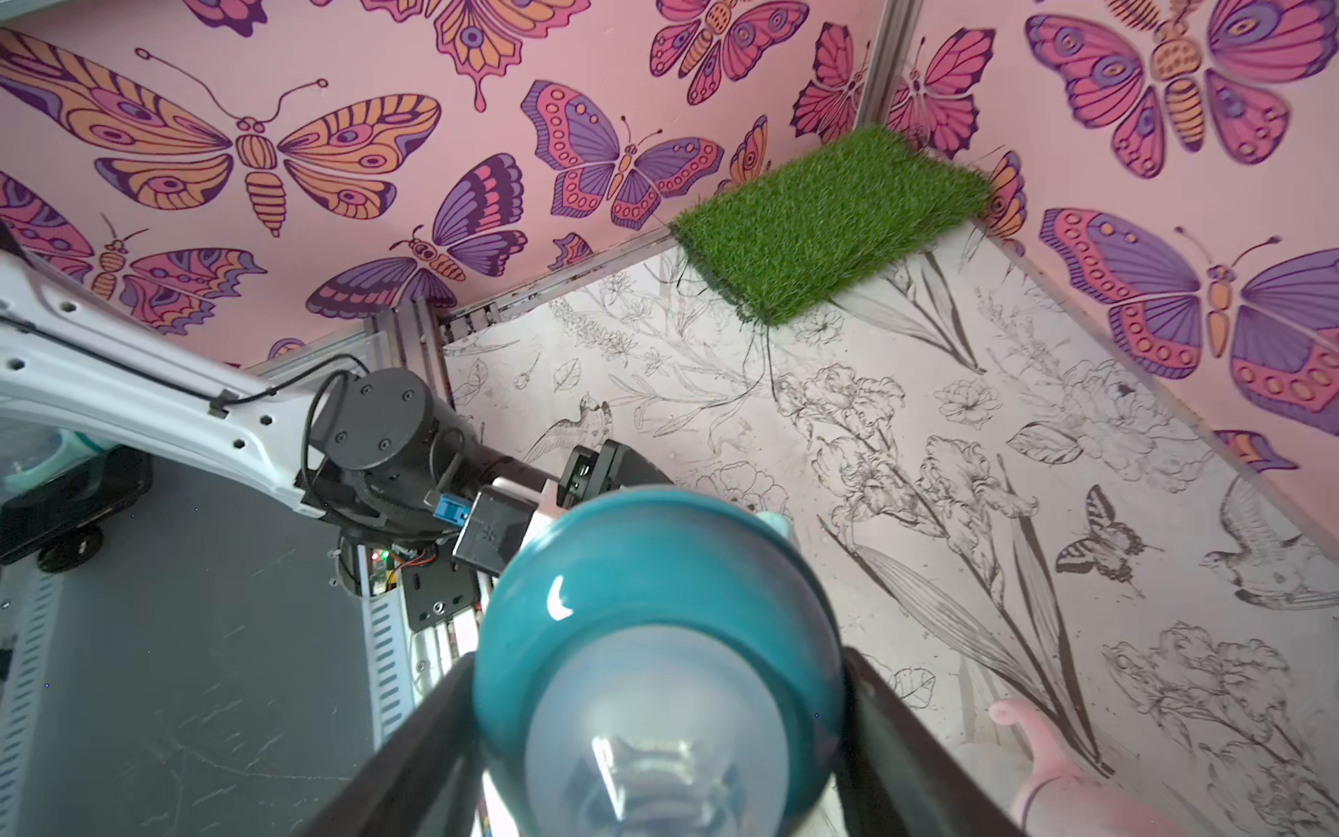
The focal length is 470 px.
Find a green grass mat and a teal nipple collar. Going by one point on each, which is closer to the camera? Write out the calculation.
Green grass mat: at (825, 217), depth ~ 59.7 cm
Teal nipple collar: at (652, 579), depth ~ 7.1 cm
Comparison: 7.1 < 59.7
Closer to the camera: teal nipple collar
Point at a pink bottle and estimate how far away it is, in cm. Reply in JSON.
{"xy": [1052, 798], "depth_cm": 25.6}
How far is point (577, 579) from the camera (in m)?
0.072
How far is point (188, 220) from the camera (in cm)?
49.2
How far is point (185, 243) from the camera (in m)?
0.507
